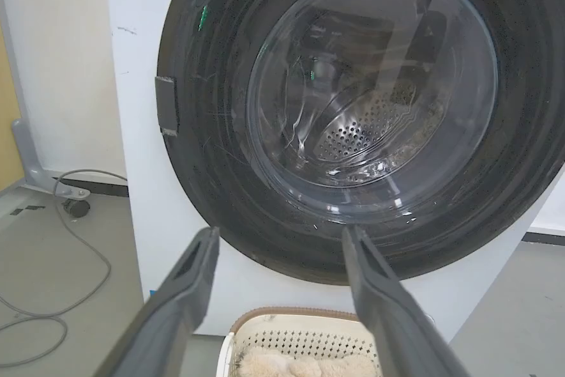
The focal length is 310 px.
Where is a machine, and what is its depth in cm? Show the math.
Location: (328, 112)
Edges: (128, 167), (562, 167)
Size in the image = 562 − 128 = 434 px
Physical size ≈ 56.6 cm
Depth = focal length × physical size / size in the image = 310 × 56.6 / 434 = 40.4 cm
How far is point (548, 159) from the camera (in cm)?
38.5
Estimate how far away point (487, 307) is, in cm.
84.7
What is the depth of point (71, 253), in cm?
80.9
